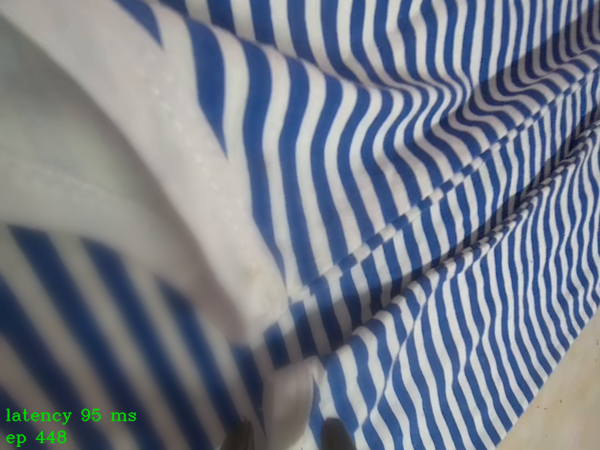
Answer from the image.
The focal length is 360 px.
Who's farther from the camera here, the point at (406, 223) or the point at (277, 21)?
point at (406, 223)
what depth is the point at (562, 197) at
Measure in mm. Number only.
176
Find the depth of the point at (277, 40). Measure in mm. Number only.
90
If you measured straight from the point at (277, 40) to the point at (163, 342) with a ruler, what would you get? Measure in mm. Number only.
75
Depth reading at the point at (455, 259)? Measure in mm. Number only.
138
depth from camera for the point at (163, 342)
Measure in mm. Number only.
89
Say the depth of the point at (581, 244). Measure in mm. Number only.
199
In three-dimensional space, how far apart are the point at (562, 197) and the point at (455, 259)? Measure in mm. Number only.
79
